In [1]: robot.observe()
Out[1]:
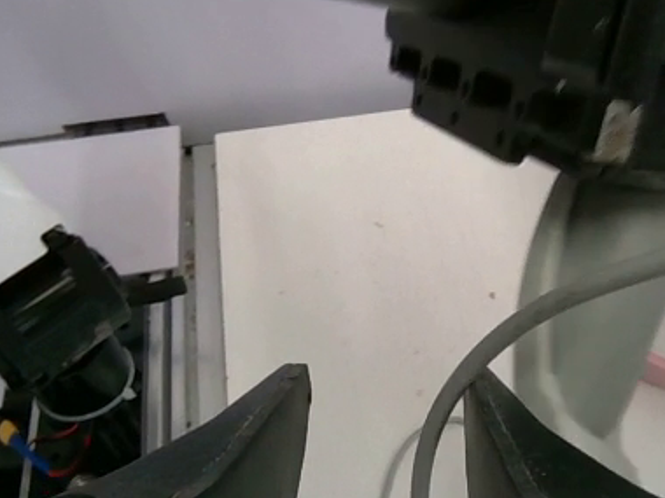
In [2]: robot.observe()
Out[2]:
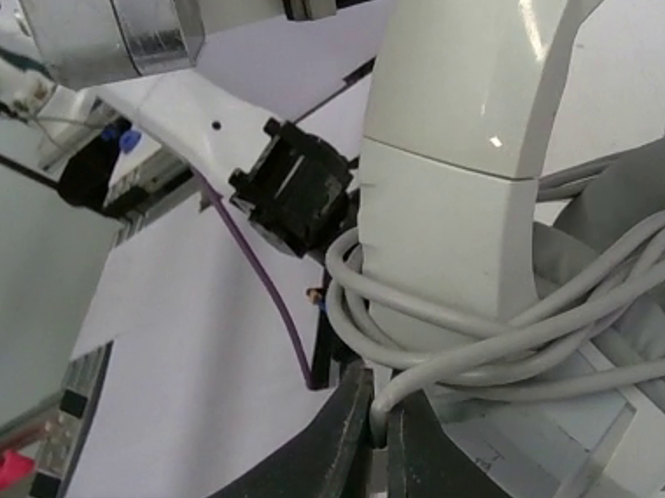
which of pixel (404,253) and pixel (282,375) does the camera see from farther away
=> That's pixel (282,375).
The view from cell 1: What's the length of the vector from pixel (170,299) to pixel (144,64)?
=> The distance is about 26.0 cm.
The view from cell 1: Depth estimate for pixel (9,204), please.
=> I'd say 37.9 cm.
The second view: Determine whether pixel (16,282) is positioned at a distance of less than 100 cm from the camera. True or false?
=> false
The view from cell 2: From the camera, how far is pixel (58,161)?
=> It's about 153.1 cm away.
